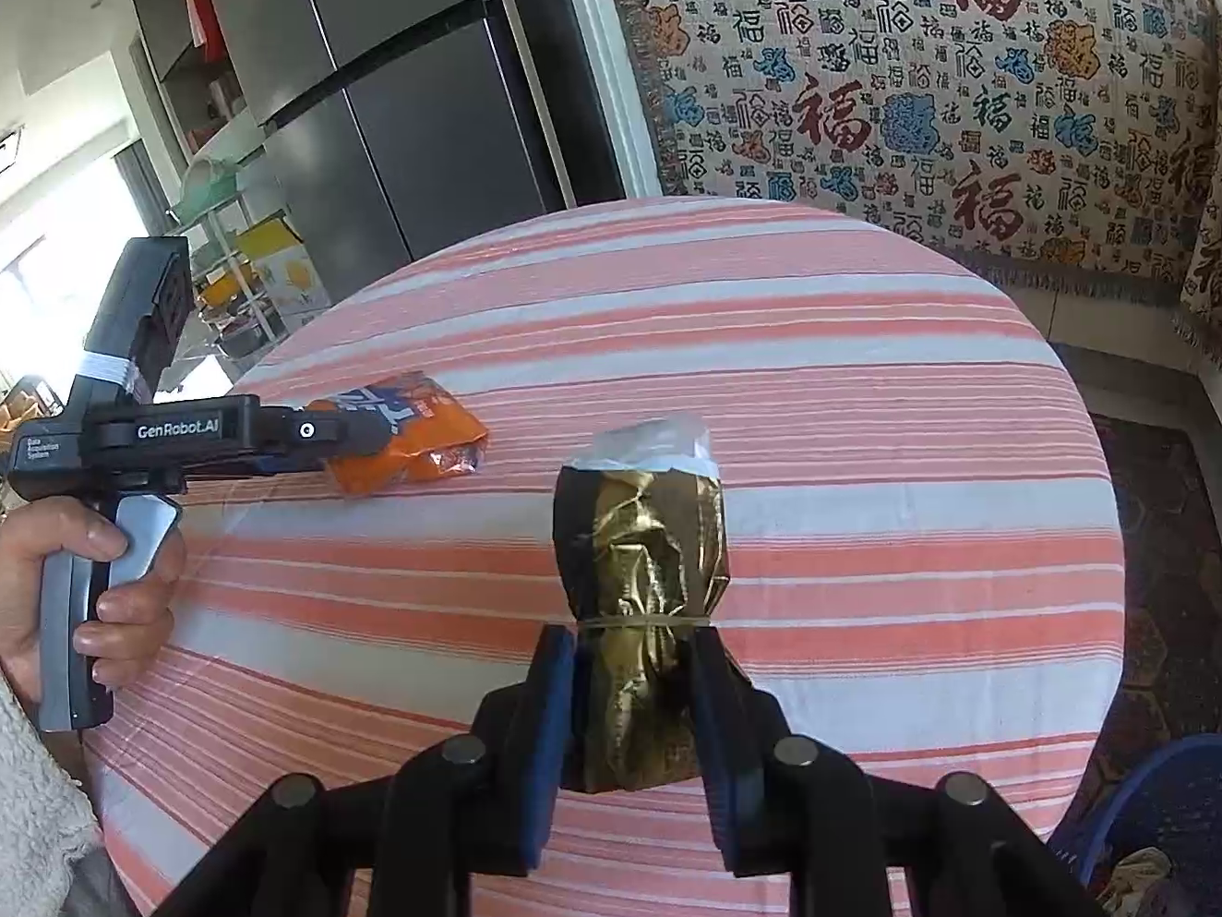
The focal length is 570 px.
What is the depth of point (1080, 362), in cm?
71.5
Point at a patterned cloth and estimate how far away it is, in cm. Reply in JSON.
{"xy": [914, 83], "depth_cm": 53.8}
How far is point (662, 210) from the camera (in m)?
0.464
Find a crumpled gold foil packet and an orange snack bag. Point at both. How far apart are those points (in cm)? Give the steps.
Crumpled gold foil packet: pixel (637, 536), depth ≈ 11.0 cm
Orange snack bag: pixel (415, 443), depth ≈ 19.8 cm
Difference in the image plane ≈ 8.3 cm
Depth difference = 19.8 − 11.0 = 8.8 cm
Total distance = √(difference in the image plane² + depth difference²) = √(8.3² + 8.8²) = 12.1 cm
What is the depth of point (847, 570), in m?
0.177
